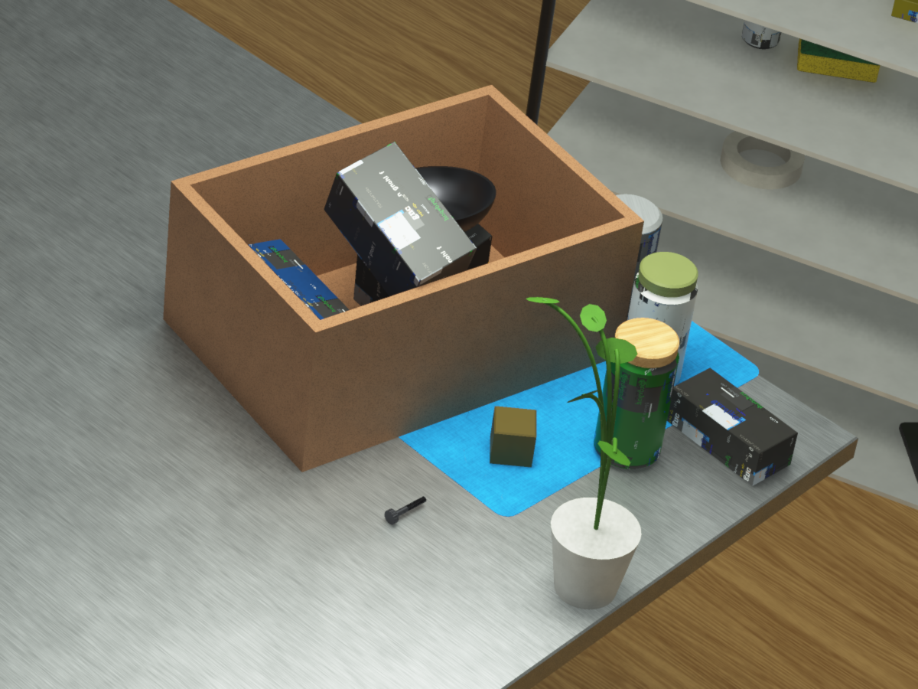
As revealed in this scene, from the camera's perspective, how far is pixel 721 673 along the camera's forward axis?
12.661ft

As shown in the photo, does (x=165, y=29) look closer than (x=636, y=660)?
Yes

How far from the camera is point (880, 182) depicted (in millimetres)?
4164

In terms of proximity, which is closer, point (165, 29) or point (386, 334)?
point (386, 334)

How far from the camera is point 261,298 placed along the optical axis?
2.773 meters

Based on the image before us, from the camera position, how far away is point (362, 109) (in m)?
4.777

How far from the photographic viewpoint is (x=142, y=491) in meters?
2.764

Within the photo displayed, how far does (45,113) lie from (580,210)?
25.13 inches

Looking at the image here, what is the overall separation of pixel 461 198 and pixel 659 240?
135.2cm

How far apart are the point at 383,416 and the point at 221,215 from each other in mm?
264

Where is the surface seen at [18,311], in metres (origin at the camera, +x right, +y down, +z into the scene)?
(-0.437, -0.032, 2.950)

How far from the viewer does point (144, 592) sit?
2.660m

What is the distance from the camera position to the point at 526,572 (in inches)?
107.65

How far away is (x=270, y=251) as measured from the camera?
2.904m

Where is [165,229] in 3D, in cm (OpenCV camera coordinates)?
(-30.4, -11.9, 308.1)

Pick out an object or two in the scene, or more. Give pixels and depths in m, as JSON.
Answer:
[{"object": "cube", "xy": [512, 436], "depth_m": 2.823}]

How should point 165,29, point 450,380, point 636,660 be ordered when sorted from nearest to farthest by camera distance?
point 450,380 < point 165,29 < point 636,660

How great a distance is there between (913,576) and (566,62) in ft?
2.766
